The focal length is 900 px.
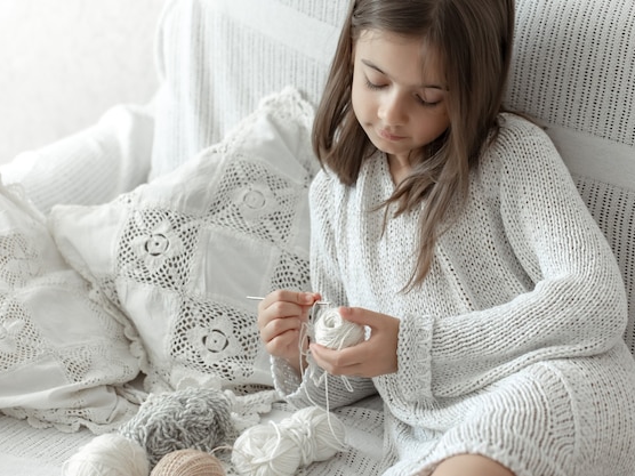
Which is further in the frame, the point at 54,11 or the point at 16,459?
the point at 54,11

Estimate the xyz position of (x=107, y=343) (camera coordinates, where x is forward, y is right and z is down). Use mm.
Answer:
(1427, -333, 167)

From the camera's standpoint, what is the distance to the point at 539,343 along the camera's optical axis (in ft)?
3.73

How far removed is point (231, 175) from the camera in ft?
4.93

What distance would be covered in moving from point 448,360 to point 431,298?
0.13 metres

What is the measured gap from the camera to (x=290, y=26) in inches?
61.7

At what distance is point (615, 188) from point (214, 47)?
0.77 meters

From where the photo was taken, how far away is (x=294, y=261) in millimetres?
1477

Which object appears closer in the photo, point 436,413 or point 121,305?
point 436,413

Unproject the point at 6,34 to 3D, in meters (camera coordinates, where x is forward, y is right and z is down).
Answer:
(2.27, -0.79, -0.52)

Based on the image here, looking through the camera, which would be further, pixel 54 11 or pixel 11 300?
pixel 54 11

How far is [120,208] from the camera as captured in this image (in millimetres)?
1475

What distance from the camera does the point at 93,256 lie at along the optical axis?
1454 mm

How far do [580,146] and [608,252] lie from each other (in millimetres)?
216

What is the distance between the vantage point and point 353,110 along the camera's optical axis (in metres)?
1.32

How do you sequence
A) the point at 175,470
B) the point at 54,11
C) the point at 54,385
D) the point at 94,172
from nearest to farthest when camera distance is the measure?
the point at 175,470 < the point at 54,385 < the point at 94,172 < the point at 54,11

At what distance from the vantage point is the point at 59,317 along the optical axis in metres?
1.40

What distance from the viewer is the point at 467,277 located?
50.3 inches

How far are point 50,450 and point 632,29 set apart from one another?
1021 mm

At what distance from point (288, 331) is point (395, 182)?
0.27 m

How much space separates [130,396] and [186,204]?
320 millimetres

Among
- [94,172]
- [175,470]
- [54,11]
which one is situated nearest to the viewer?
[175,470]

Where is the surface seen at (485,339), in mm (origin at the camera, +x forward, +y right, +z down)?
(1162, 217, 131)
